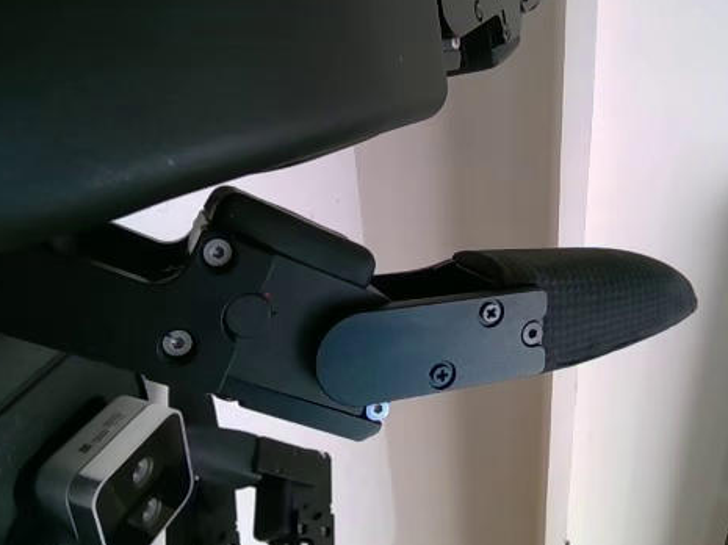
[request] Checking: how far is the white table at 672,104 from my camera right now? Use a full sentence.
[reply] The camera is separated from the white table at 672,104 by 0.672 m.
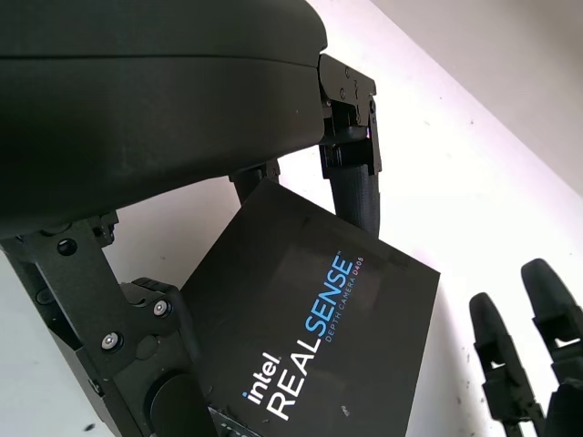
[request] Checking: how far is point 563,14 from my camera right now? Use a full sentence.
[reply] The camera is separated from point 563,14 by 0.434 m.
